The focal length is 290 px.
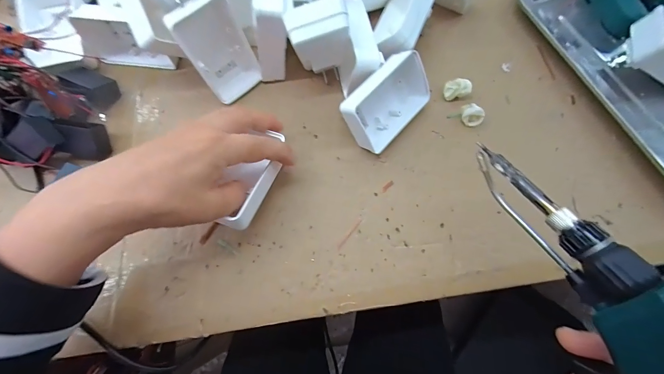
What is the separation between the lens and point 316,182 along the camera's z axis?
0.930 ft

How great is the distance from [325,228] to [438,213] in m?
0.106

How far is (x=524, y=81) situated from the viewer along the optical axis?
32.0 centimetres

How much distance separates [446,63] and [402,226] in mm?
202

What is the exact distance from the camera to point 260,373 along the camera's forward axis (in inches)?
16.08

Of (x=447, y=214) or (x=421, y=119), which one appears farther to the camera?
(x=421, y=119)

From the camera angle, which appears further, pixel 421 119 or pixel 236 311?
pixel 421 119

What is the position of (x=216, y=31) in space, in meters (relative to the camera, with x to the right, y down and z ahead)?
(-0.110, -0.147, 0.277)

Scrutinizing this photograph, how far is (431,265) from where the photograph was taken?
0.836ft

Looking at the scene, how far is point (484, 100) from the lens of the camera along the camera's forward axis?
312 mm

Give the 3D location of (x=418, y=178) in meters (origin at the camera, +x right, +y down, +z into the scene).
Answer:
(0.085, -0.008, 0.285)

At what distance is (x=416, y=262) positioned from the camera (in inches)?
10.08

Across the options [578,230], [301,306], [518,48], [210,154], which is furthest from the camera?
[518,48]

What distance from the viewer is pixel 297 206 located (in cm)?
27.6

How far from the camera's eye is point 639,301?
0.127 metres

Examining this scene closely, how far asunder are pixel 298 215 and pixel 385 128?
121 mm

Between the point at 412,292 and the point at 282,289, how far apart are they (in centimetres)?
11.1

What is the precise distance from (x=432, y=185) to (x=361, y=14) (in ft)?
0.588

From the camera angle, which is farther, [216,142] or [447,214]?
[447,214]

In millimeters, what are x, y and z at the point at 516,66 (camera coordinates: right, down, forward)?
(204, -134, 324)

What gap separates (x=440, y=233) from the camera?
0.264m

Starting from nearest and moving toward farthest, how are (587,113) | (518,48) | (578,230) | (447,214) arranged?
(578,230)
(447,214)
(587,113)
(518,48)

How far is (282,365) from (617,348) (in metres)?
0.398
